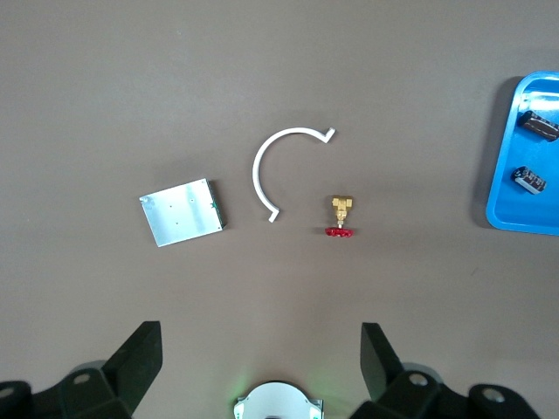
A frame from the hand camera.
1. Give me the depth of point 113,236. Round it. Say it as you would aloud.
Sixty-seven centimetres.
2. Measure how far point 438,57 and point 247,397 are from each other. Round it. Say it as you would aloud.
Seventy-six centimetres.
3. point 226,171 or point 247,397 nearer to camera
Point 226,171.
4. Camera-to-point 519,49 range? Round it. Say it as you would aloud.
Fifty-six centimetres.
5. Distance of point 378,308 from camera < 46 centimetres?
No.
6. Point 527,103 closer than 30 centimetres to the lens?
No.
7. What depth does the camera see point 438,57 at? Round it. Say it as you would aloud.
Fifty-seven centimetres.
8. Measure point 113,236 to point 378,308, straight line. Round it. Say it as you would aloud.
Fifty-five centimetres.
